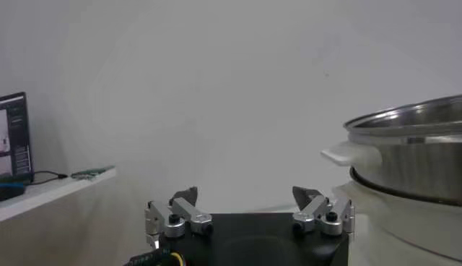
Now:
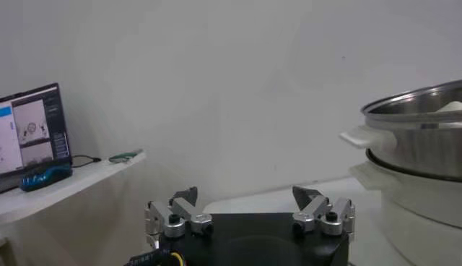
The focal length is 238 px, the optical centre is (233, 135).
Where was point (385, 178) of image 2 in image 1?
[370, 200]
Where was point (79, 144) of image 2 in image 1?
[44, 158]
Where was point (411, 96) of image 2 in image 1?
[396, 113]
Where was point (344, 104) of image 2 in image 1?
[328, 122]
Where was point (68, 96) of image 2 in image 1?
[35, 107]
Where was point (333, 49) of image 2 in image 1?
[316, 66]
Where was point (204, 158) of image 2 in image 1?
[182, 176]
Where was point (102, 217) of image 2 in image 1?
[67, 240]
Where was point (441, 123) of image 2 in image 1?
[428, 138]
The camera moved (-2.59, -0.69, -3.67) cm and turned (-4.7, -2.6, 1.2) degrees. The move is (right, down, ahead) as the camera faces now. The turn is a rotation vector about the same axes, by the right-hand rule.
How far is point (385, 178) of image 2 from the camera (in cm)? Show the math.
Same point in image 1: (370, 200)
Lens distortion: small
Corrected for the turn = (370, 200) rotated by (4.7, 2.6, -1.2) degrees = (383, 178)
Parallax in x = 383 - 385 = -2 px, too small to triangulate
Estimated depth ≈ 31.5 cm
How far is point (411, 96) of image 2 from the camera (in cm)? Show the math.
Same point in image 1: (396, 113)
Lens distortion: small
Corrected for the turn = (396, 113) rotated by (4.7, 2.6, -1.2) degrees = (414, 88)
Parallax in y = 88 - 96 = -8 px, too small to triangulate
Estimated depth ≈ 43.1 cm
